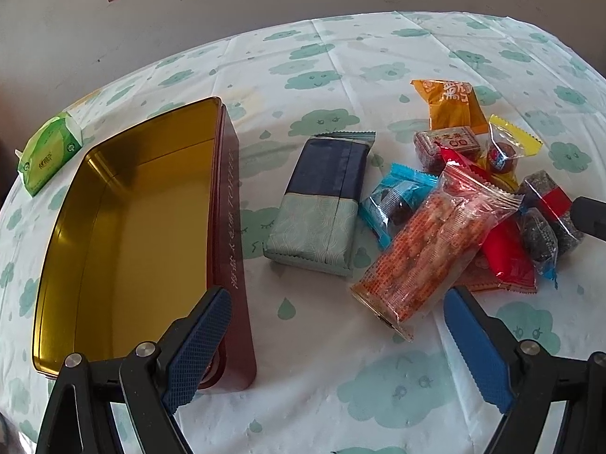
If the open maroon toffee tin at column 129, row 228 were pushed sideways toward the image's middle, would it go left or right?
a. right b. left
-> a. right
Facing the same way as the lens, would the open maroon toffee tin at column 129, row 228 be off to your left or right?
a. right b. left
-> b. left
